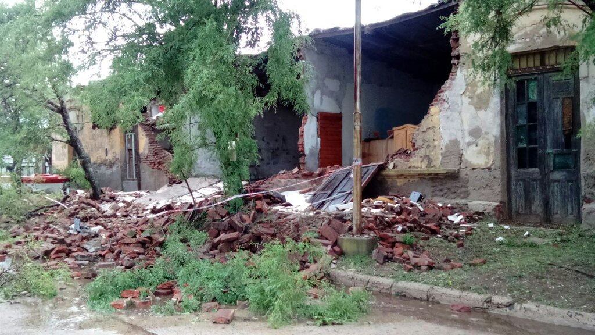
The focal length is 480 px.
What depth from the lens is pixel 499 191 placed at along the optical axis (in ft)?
30.4

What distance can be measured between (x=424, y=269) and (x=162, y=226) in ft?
17.5

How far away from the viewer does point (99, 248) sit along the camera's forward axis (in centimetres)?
887

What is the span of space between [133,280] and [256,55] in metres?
4.99

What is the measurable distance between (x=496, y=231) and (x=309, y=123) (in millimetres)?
6448

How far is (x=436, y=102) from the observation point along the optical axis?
33.7 feet

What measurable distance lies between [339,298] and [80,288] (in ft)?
12.2

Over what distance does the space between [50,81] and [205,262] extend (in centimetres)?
498

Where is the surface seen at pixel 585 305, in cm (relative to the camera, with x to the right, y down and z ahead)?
(292, 139, 483)

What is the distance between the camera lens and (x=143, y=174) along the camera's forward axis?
1920cm

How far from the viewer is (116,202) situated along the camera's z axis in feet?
46.4

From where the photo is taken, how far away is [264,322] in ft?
15.6

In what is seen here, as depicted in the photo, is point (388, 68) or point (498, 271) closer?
point (498, 271)

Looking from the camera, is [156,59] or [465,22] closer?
[465,22]

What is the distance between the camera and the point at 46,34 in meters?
8.68

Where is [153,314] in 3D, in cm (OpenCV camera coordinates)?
(-152, 155, 505)

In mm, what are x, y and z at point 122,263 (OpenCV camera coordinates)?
(-2783, 1518, 7578)

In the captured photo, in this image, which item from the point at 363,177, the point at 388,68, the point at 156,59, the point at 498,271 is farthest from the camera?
the point at 388,68

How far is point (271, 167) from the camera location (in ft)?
56.8

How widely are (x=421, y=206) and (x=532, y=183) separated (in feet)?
6.91

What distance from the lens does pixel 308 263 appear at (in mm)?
6777

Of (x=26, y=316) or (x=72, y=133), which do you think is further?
(x=72, y=133)

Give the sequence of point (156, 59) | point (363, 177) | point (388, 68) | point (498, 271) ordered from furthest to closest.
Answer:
point (388, 68) > point (363, 177) > point (156, 59) > point (498, 271)
